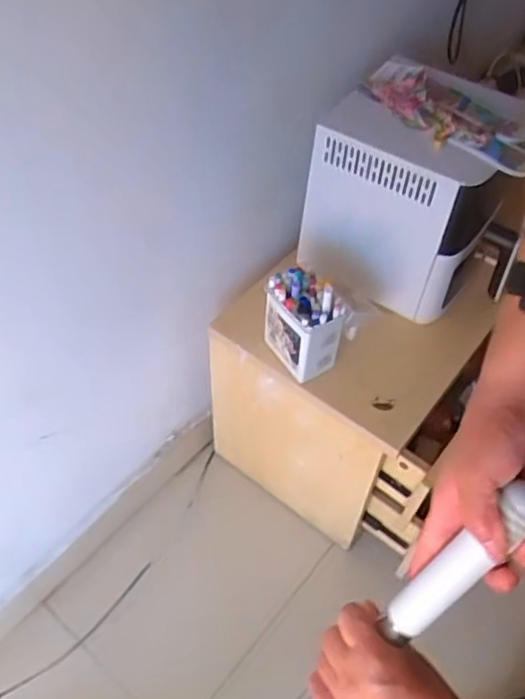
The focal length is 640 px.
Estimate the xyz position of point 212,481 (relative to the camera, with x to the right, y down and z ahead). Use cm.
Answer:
(-9.7, 25.7, 125.8)

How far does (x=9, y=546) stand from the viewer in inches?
39.70

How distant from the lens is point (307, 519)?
122.2 centimetres

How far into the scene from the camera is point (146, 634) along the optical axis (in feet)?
3.582

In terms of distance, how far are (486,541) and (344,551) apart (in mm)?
858

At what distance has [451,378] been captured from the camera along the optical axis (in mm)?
966

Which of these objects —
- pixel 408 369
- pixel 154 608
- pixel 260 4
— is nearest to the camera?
pixel 260 4

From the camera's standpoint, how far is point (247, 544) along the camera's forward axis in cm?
118.1

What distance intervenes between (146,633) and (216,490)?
27.7cm

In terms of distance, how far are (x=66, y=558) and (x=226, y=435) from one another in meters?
0.354

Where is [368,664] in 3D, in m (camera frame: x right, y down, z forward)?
(0.070, 0.207, 0.424)

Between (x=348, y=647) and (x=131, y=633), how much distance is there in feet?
2.471

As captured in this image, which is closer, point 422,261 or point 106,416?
point 422,261

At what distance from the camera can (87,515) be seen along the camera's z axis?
3.632 feet

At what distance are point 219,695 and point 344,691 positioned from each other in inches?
29.10

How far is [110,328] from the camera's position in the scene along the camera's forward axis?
3.012 feet

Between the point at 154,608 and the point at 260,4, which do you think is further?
the point at 154,608

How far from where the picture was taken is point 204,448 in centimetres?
130.1

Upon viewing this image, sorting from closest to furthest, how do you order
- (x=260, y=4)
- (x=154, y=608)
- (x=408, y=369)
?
(x=260, y=4)
(x=408, y=369)
(x=154, y=608)

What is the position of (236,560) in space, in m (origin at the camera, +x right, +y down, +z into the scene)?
(-0.047, 0.382, 1.168)

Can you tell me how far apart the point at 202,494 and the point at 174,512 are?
0.062 m

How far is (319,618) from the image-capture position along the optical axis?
1.151m

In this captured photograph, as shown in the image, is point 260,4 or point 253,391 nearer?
point 260,4
